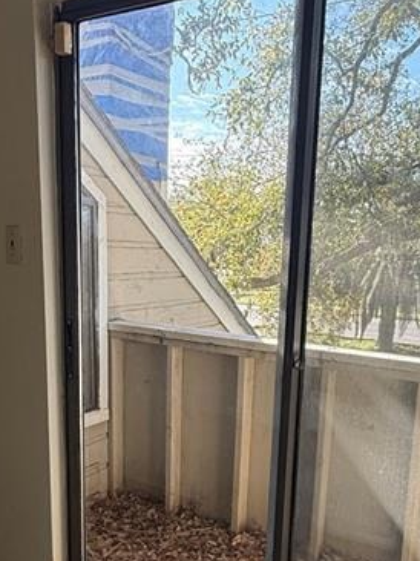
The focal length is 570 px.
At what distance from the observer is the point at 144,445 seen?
258 cm

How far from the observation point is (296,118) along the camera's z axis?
4.65 ft

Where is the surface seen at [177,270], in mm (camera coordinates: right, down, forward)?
(-124, -27, 2202)

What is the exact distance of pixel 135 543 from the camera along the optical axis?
95.7 inches

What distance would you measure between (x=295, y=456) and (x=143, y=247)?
1.04m

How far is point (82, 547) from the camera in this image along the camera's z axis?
1861 mm

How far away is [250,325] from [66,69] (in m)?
0.97

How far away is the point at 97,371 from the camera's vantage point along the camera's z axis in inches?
94.1

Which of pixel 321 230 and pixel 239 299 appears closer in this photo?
pixel 321 230

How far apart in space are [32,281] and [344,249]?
947mm

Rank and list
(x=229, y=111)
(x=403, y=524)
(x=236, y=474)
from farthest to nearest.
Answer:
1. (x=236, y=474)
2. (x=229, y=111)
3. (x=403, y=524)

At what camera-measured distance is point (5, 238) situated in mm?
1819

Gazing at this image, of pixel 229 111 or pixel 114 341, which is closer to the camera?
pixel 229 111

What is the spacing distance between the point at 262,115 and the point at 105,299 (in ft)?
3.14

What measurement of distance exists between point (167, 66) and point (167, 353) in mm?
1181

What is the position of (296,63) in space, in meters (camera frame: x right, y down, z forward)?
(0.21, -0.50, 1.43)

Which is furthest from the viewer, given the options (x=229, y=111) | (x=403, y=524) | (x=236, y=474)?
(x=236, y=474)

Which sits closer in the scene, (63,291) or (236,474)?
(63,291)

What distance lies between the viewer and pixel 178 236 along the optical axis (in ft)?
6.89

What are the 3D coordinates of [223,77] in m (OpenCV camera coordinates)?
(0.04, -0.57, 1.72)

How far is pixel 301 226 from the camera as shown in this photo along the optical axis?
1421 mm

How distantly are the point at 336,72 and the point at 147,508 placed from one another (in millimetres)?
2020

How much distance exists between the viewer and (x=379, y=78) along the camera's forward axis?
1.36 metres
